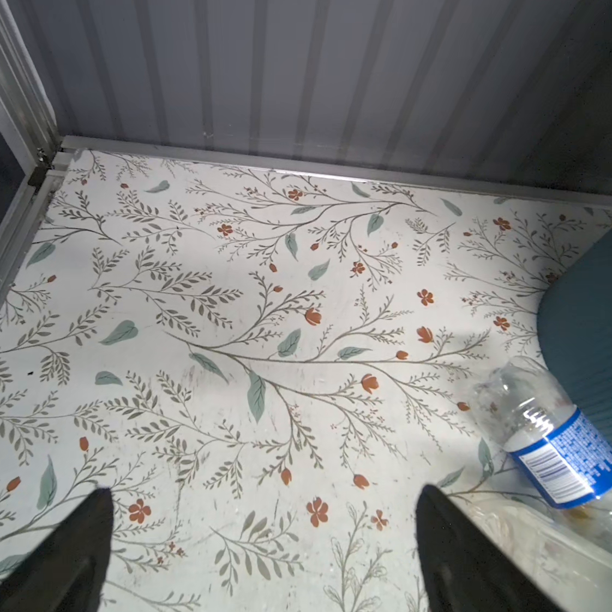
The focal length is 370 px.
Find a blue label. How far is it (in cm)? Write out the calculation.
Pixel: (573, 465)
Endpoints: (538, 488), (603, 438)
Size in the image = sqrt((603 - 538)^2 + (488 - 438)^2) = 82 px
Real size: about 5.3 cm
Depth = focal length * real size / size in the image = 370 * 5.3 / 82 = 23.9 cm
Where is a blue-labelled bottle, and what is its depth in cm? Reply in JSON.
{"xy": [609, 503], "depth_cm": 23.5}
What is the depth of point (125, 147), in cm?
45.0
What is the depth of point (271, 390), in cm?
30.8
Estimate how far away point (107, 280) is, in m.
0.347
